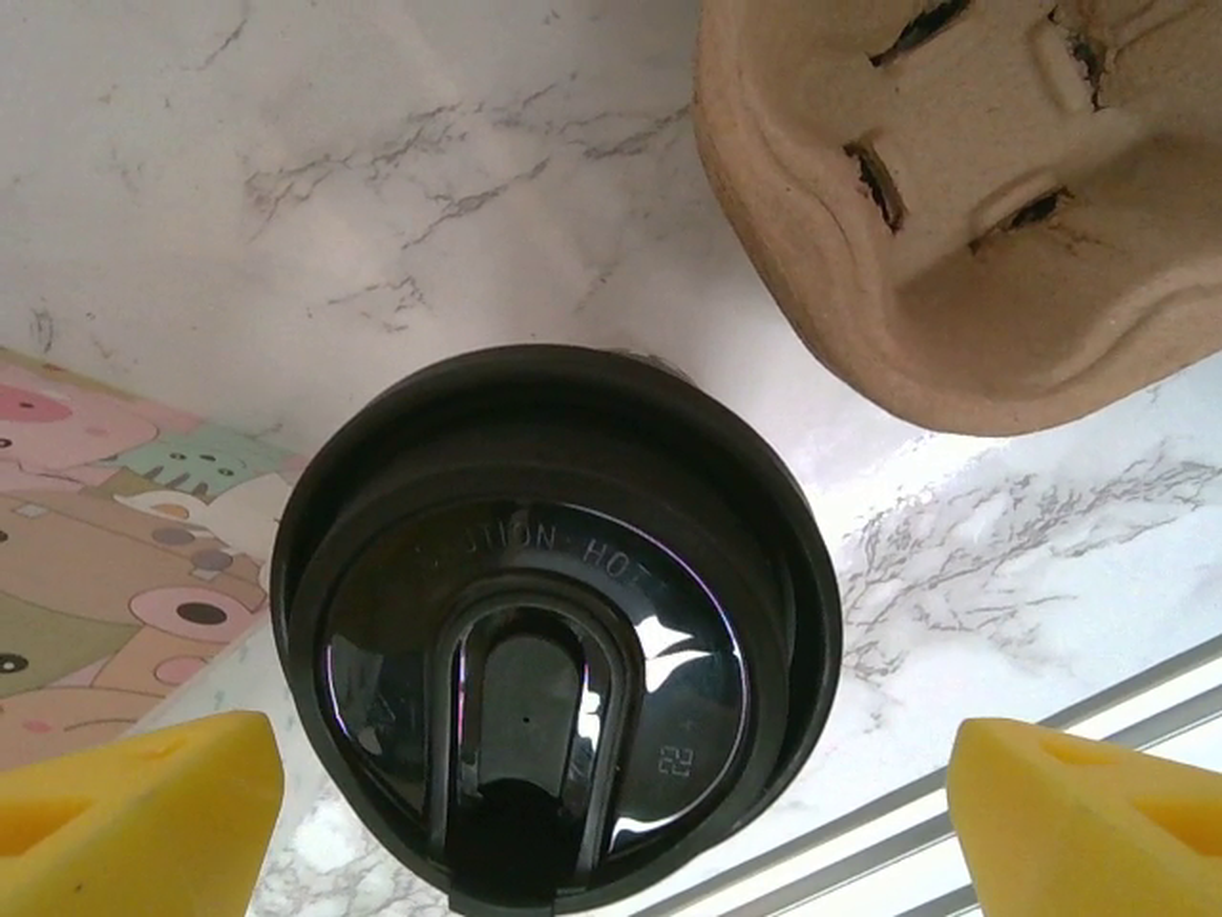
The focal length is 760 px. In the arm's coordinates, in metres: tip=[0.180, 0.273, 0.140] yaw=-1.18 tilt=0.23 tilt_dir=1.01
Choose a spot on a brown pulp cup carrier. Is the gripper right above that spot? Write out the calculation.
Brown pulp cup carrier: at (969, 190)
Going straight down, the gripper lands at: (624, 705)
Gap right in the picture ~ 0.061 m
Gap up in the picture ~ 0.073 m
Picture right, in the arm's axes = (cos(yaw), sin(yaw)) = (cos(-1.18), sin(-1.18)) = (0.381, -0.925)
Picture up, in the arm's axes = (-sin(yaw), cos(yaw)) = (0.925, 0.381)
Move = gap right * picture right + gap up * picture up = 0.061 * (0.381, -0.925) + 0.073 * (0.925, 0.381) = (0.091, -0.029) m
New position = tip + move = (0.180, 0.273) + (0.091, -0.029) = (0.271, 0.244) m
Distance to move = sqrt(0.091**2 + (-0.029)**2) = 0.096 m
Lined up (within 0.02 m)? 0.096 >= 0.02, so no
